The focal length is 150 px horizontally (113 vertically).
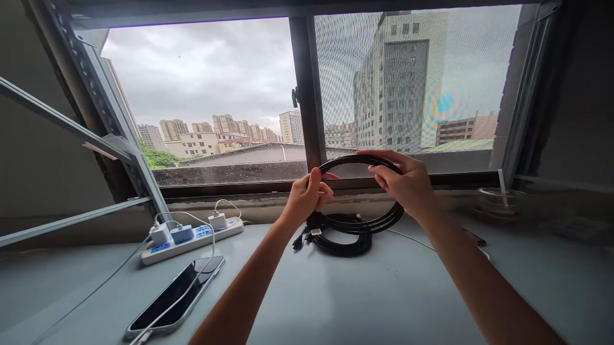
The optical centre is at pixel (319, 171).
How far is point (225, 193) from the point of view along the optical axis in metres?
0.962

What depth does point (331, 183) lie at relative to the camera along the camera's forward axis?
2.013 ft

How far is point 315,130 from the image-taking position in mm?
508

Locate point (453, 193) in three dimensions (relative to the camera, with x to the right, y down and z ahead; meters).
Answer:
(0.466, 0.103, 0.528)

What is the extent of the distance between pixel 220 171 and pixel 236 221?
10.61 inches

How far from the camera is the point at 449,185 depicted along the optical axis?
561 mm

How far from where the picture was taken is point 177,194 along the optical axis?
989mm

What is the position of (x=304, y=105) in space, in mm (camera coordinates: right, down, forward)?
(-47, -281, 485)

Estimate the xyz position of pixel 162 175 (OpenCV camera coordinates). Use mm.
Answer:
(-634, 23, 611)

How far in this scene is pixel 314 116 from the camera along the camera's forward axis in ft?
1.643

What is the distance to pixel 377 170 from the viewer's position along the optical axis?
0.611 ft

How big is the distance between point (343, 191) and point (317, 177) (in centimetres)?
39.5

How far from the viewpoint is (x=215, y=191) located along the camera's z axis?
3.116 feet

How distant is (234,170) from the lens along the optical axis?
59.7cm
